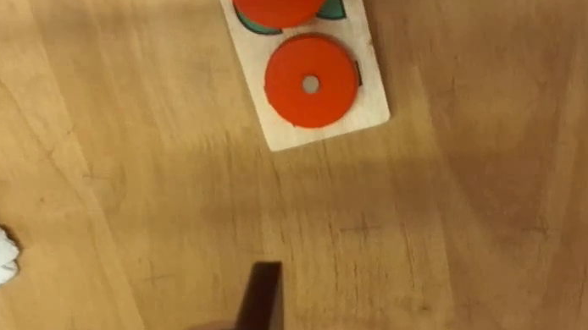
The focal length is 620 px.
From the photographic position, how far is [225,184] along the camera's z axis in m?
0.28

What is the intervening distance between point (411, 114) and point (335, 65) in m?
0.05

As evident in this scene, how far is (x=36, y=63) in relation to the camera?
27.2 cm

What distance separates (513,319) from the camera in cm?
29.6

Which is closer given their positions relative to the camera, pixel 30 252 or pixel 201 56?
pixel 201 56

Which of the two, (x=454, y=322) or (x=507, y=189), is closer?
(x=507, y=189)

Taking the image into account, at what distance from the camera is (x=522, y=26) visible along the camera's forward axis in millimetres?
253

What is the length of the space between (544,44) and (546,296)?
0.12 metres

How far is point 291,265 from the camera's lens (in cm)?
29.4

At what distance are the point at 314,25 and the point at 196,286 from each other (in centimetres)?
13.8

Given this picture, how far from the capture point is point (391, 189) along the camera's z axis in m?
0.28

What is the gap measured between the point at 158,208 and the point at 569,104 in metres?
0.19

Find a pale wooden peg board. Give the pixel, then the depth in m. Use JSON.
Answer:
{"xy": [337, 126], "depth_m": 0.259}

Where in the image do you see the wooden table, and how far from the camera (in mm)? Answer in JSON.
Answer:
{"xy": [128, 102], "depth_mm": 275}

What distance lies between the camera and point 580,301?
0.29m

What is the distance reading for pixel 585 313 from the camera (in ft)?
0.96

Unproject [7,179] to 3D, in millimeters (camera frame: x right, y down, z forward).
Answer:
(-129, 7, 290)

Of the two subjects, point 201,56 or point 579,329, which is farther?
point 579,329

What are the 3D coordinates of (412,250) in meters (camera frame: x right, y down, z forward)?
(0.056, 0.041, 0.288)
